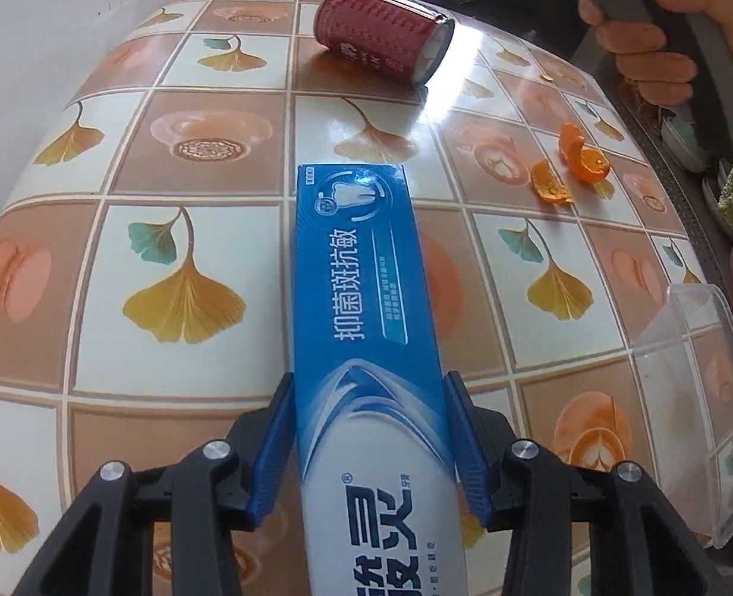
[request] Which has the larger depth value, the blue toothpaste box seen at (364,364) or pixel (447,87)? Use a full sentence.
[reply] Between the blue toothpaste box seen at (364,364) and pixel (447,87), the one lying at greater depth is pixel (447,87).
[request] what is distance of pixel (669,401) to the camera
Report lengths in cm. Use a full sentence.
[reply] Pixel (669,401) is at a depth of 17.5 centimetres.
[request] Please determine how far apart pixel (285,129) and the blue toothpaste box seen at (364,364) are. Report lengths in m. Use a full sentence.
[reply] Measured in 3D, the distance from pixel (285,129) to the blue toothpaste box seen at (364,364) is 0.158 metres.
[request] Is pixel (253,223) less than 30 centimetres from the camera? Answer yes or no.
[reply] Yes
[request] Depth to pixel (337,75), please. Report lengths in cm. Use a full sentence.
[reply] In this image, the depth of pixel (337,75) is roughly 23.6 centimetres.
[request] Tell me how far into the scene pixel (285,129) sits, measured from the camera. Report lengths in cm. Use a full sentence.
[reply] From the viewpoint of this photo, pixel (285,129) is 19.8 centimetres away.
